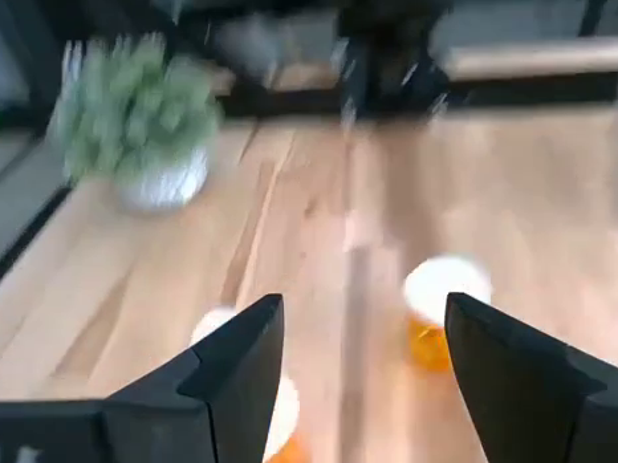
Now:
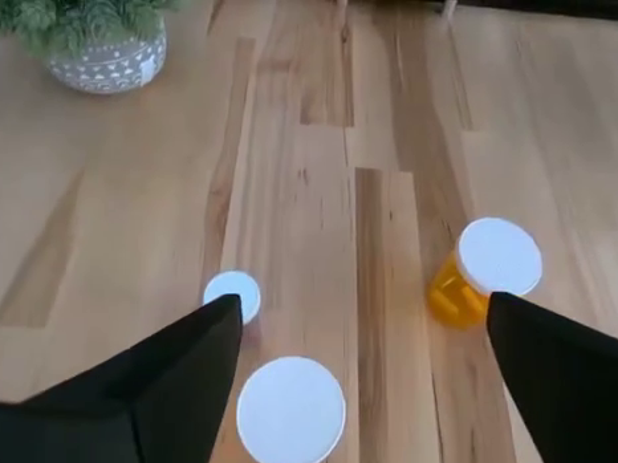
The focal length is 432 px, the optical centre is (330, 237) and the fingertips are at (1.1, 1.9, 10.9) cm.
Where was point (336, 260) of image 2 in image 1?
[325, 320]
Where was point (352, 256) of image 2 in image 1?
[340, 317]
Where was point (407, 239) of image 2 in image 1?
[390, 301]
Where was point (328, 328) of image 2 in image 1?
[313, 375]
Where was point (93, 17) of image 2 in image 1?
[146, 155]
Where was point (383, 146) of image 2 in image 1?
[373, 229]
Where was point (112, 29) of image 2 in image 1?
[158, 161]
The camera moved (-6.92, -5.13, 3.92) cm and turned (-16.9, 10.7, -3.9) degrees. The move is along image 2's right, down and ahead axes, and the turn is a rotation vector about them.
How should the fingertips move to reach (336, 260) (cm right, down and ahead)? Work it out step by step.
Same point in image 1: (325, 320)
Lens distortion: small
Corrected for the turn = (325, 320) rotated by (16.9, -10.7, 3.9) degrees = (242, 188)
Parallax in x = 242 - 336 = -94 px
Pixels from centre = 242 - 330 = -88 px
Depth = (focal length × move right - pixels from centre × move ahead) / parallax = (432 × (-6.92) - (-88) × 3.92) / (-94) = (-2989.44 - (-344.96)) / (-94) = -2644.48 / (-94) = 28.1 cm
Right of the camera = (x - centre x) × depth / focal length = (336 - 330) × 28.1 / 432 = 0.4 cm
Down from the camera = (y - centre y) × depth / focal length = (260 - 237) × 28.1 / 432 = 1.5 cm
Offset = (right, down, depth) - fingertips = (0.4, 1.5, 28.1) - (1.1, 1.9, 10.9) = (-0.7, -0.4, 17.2) cm
Between the fingers? no
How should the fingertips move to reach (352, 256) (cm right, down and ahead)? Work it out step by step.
Same point in image 1: (340, 317)
Lens distortion: small
Corrected for the turn = (340, 317) rotated by (16.9, -10.7, 3.9) degrees = (257, 186)
Parallax in x = 257 - 352 = -95 px
Pixels from centre = 257 - 330 = -73 px
Depth = (focal length × move right - pixels from centre × move ahead) / parallax = (432 × (-6.92) - (-73) × 3.92) / (-95) = (-2989.44 - (-286.16)) / (-95) = -2703.28 / (-95) = 28.5 cm
Right of the camera = (x - centre x) × depth / focal length = (352 - 330) × 28.5 / 432 = 1.5 cm
Down from the camera = (y - centre y) × depth / focal length = (256 - 237) × 28.5 / 432 = 1.3 cm
Offset = (right, down, depth) - fingertips = (1.5, 1.3, 28.5) - (1.1, 1.9, 10.9) = (0.4, -0.6, 17.6) cm
Between the fingers? no
